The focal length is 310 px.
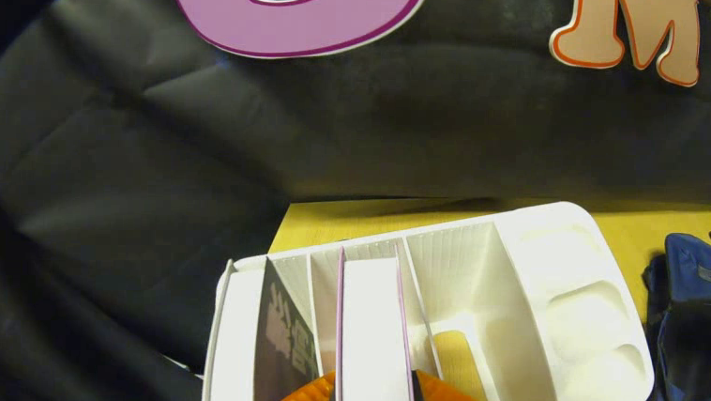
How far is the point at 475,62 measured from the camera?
249 millimetres

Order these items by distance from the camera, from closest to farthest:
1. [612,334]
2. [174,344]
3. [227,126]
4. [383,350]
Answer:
[383,350] < [612,334] < [227,126] < [174,344]

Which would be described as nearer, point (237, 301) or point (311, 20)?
point (237, 301)

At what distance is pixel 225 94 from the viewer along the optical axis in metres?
0.314

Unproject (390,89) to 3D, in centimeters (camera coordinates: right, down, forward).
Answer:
(3.4, -13.2, 29.2)

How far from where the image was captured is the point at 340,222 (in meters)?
0.506

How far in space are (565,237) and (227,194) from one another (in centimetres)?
46.1

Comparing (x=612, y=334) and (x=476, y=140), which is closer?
(x=612, y=334)

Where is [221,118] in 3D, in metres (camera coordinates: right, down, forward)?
(-0.169, -0.122, 0.343)

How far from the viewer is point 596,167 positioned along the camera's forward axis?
345 mm

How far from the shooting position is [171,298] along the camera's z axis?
17.54 inches

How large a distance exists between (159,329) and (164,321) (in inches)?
0.99

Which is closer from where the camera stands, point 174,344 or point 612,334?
point 612,334

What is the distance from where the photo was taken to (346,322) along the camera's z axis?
12.5 cm

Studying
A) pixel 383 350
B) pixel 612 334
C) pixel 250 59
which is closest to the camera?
pixel 383 350

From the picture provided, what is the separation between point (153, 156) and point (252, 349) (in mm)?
361

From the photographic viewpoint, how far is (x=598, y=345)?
0.479 feet

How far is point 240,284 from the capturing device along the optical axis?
0.182m

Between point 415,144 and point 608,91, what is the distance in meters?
0.261

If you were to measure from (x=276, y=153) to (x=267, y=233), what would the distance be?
21.0 centimetres

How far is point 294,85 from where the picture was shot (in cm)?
30.1

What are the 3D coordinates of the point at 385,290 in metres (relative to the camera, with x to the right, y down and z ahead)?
(0.014, 0.049, 0.138)

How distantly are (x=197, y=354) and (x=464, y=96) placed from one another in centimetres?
73.4
